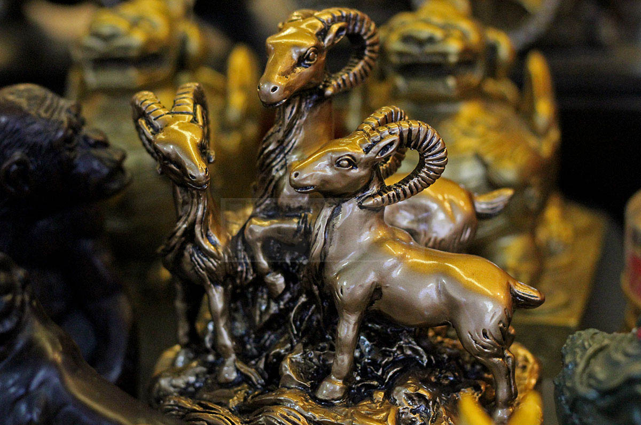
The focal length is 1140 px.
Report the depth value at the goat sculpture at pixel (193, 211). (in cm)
46.5 cm
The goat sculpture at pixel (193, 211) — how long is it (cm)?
12.0 cm
